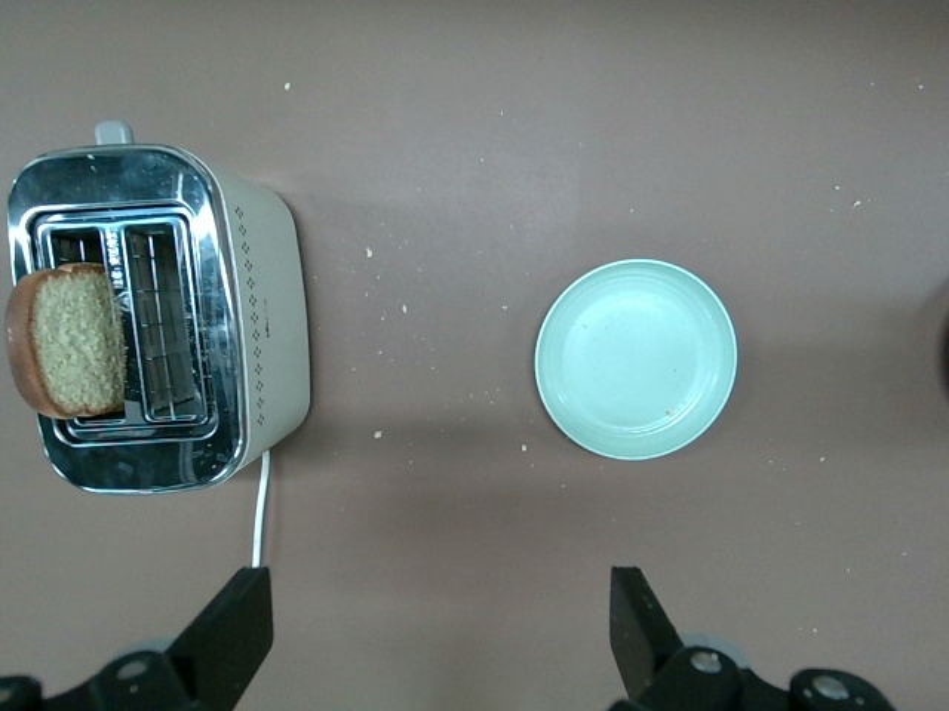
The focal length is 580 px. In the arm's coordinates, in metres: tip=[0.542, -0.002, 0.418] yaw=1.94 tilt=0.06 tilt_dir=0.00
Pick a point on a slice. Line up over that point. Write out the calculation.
Slice: pixel (64, 322)
Where the gripper would land: (478, 362)
Gap right in the image: about -0.268 m
Gap up in the image: about 0.063 m
Image right, in the arm's axes = (cos(yaw), sin(yaw)) = (cos(1.94), sin(1.94)) = (-0.361, 0.933)
Image up, in the arm's axes = (-sin(yaw), cos(yaw)) = (-0.933, -0.361)
Move = gap right * image right + gap up * image up = -0.268 * (-0.361, 0.933) + 0.063 * (-0.933, -0.361) = (0.038, -0.273) m
New position = tip + move = (0.542, -0.002) + (0.038, -0.273) = (0.580, -0.275) m
Distance to move = sqrt(0.038^2 + (-0.273)^2) = 0.276 m
Lined up before moving (within 0.02 m)? 0.276 >= 0.02, so no
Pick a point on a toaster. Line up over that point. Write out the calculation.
Toaster: pixel (196, 245)
Where the gripper would land: (478, 362)
Gap right in the image: about -0.186 m
Gap up in the image: about 0.112 m
Image right, in the arm's axes = (cos(yaw), sin(yaw)) = (cos(1.94), sin(1.94)) = (-0.361, 0.933)
Image up, in the arm's axes = (-sin(yaw), cos(yaw)) = (-0.933, -0.361)
Move = gap right * image right + gap up * image up = -0.186 * (-0.361, 0.933) + 0.112 * (-0.933, -0.361) = (-0.037, -0.214) m
New position = tip + move = (0.542, -0.002) + (-0.037, -0.214) = (0.505, -0.216) m
Distance to move = sqrt((-0.037)^2 + (-0.214)^2) = 0.217 m
Lined up before moving (within 0.02 m)? 0.217 >= 0.02, so no
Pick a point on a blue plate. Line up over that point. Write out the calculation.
Blue plate: pixel (638, 348)
Where the gripper would land: (478, 362)
Gap right in the image: about 0.159 m
Gap up in the image: about 0.012 m
Image right, in the arm's axes = (cos(yaw), sin(yaw)) = (cos(1.94), sin(1.94)) = (-0.361, 0.933)
Image up, in the arm's axes = (-sin(yaw), cos(yaw)) = (-0.933, -0.361)
Move = gap right * image right + gap up * image up = 0.159 * (-0.361, 0.933) + 0.012 * (-0.933, -0.361) = (-0.069, 0.144) m
New position = tip + move = (0.542, -0.002) + (-0.069, 0.144) = (0.473, 0.142) m
Distance to move = sqrt((-0.069)^2 + 0.144^2) = 0.160 m
Lined up before moving (within 0.02 m)? 0.160 >= 0.02, so no
